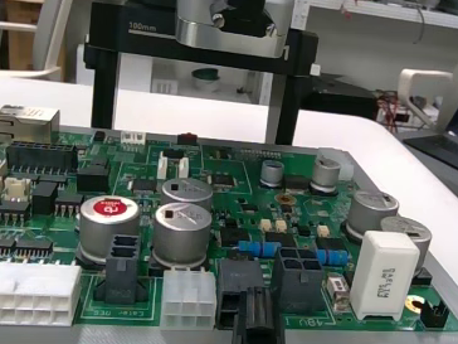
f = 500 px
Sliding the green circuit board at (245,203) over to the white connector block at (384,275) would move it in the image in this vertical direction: down.
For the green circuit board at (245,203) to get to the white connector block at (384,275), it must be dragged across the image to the right.
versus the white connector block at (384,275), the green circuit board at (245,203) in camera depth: farther
